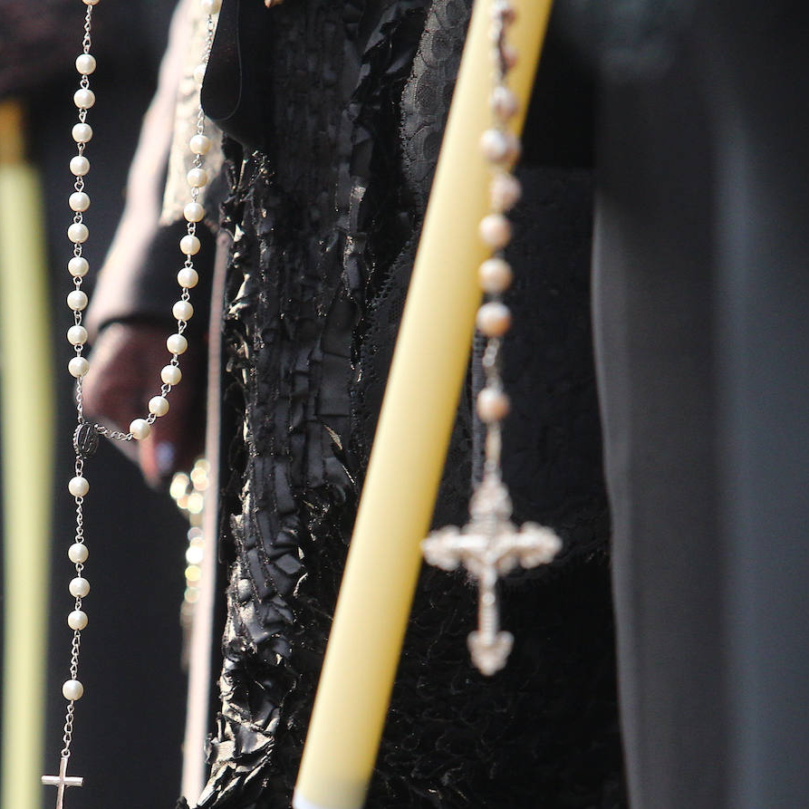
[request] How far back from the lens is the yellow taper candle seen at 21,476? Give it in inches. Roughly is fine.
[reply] 40 in
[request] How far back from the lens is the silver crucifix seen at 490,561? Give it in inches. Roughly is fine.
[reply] 21 in
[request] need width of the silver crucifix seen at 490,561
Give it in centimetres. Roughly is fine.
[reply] 4 cm
